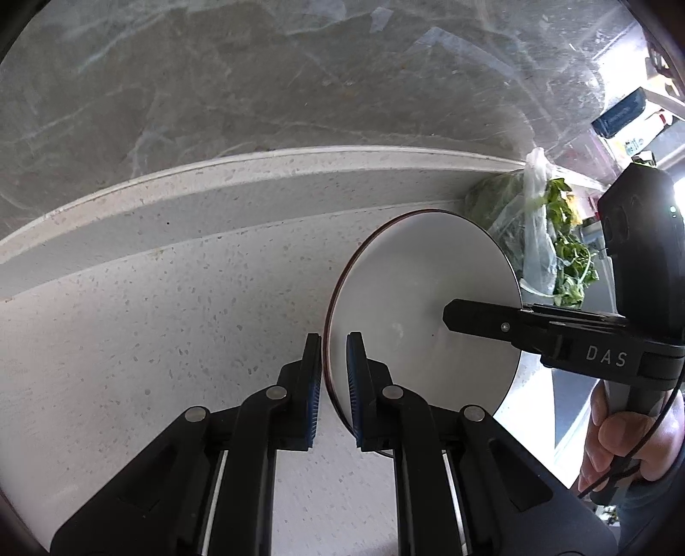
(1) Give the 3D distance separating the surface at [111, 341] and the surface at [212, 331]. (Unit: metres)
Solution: about 0.078 metres
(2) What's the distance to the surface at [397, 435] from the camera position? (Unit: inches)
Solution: about 2.6 inches
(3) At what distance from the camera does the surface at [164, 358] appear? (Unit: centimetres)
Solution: about 14.4 centimetres
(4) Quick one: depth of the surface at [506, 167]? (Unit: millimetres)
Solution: about 203 millimetres
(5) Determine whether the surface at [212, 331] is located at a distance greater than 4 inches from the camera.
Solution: yep
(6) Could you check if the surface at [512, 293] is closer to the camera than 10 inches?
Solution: yep
